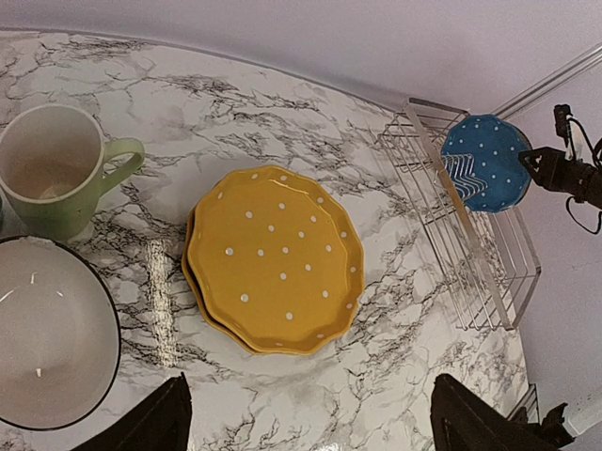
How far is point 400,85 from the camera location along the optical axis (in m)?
0.60

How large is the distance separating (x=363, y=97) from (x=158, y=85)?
0.40 m

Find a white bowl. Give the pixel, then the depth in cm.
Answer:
(47, 343), 19.0 cm

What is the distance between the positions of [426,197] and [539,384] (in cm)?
60.9

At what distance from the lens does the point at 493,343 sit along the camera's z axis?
1.826 ft

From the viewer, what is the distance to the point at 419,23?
436mm

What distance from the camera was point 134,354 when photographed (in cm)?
23.1

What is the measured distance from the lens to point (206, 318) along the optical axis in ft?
0.84

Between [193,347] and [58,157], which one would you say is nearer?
[58,157]

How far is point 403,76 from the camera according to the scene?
0.57 meters

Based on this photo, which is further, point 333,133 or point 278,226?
point 333,133

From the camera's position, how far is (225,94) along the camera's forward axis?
0.39 m

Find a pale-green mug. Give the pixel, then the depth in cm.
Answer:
(52,168), 20.9 cm

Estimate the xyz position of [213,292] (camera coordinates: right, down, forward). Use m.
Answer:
(-0.082, 0.053, 0.267)

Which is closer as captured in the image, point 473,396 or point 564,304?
point 473,396

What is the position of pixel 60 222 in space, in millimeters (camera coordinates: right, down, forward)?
(-176, -7, 180)

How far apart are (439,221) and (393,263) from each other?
19.3 centimetres

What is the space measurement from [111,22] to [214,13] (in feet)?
0.49

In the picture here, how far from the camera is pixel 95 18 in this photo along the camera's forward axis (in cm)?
29.8
